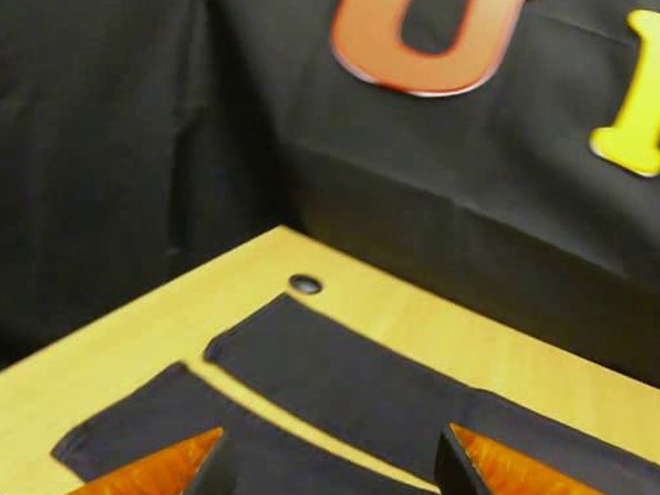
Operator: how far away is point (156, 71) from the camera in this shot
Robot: around 674 mm
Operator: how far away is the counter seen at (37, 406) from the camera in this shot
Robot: around 289 mm
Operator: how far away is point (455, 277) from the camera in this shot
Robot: around 715 mm
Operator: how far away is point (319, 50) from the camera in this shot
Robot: around 667 mm
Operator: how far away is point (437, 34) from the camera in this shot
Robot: around 591 mm
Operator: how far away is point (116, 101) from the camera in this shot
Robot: around 659 mm
